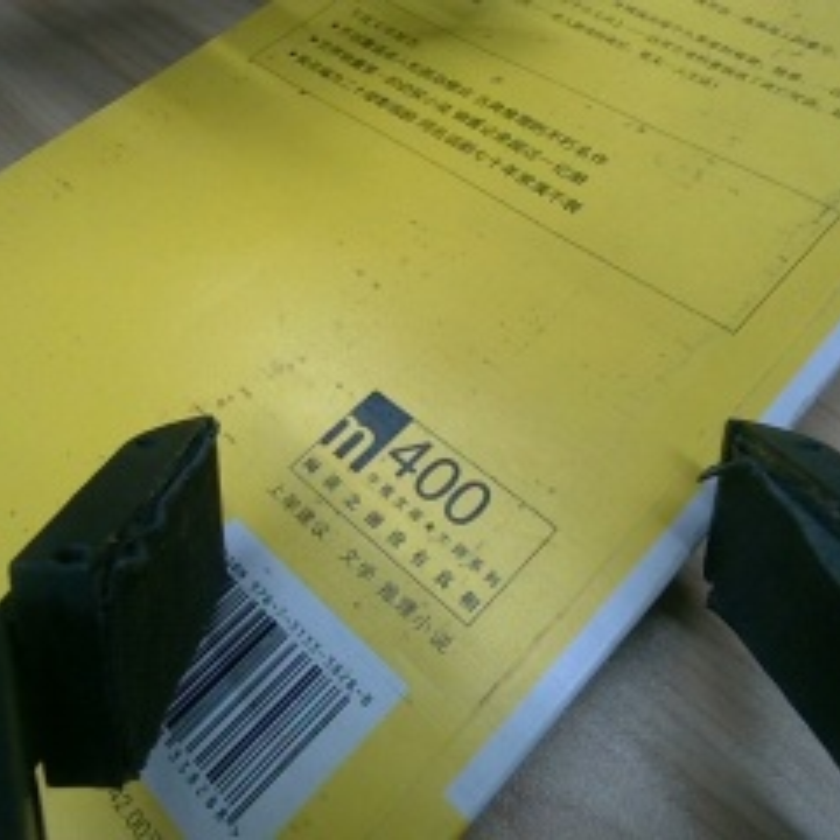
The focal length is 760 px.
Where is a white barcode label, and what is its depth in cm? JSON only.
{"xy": [285, 691], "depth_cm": 10.3}
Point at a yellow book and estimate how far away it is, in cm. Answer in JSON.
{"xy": [481, 236], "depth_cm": 12.1}
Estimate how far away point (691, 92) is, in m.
0.14
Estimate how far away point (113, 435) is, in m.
0.12
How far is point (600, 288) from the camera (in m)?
0.11
